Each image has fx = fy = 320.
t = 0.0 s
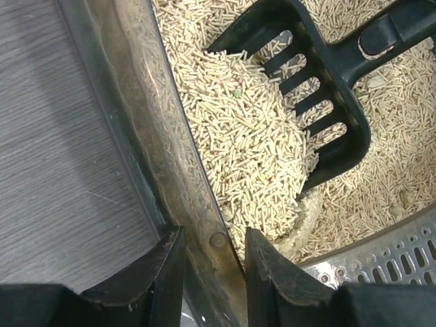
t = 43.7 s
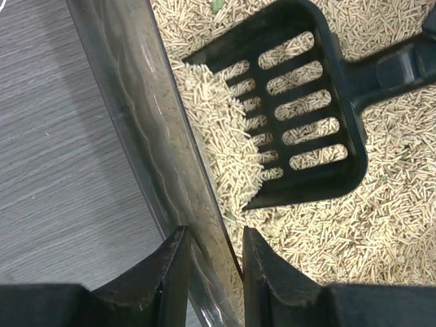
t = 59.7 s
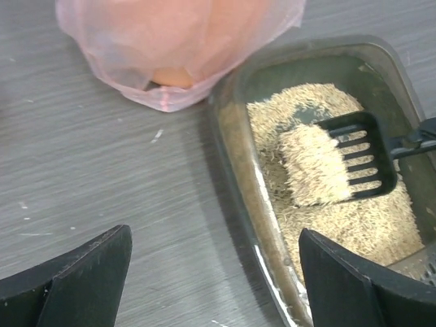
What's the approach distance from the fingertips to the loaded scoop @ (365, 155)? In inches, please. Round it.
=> About 7 inches.
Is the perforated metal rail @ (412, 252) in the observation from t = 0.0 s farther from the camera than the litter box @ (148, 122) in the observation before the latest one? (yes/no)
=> Yes.
